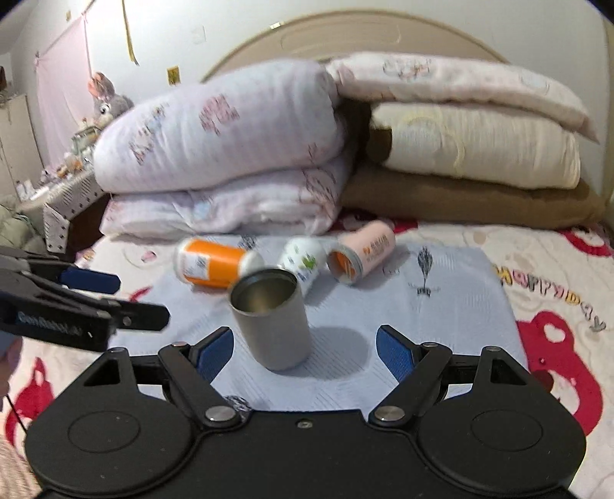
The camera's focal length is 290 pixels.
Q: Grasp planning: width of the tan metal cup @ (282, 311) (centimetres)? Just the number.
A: 7.0
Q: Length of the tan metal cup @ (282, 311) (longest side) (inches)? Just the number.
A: 4.6
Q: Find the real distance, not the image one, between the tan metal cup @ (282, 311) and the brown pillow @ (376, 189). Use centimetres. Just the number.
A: 39.6
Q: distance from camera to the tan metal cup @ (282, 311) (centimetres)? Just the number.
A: 26.3
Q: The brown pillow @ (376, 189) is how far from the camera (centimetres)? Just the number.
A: 56.1
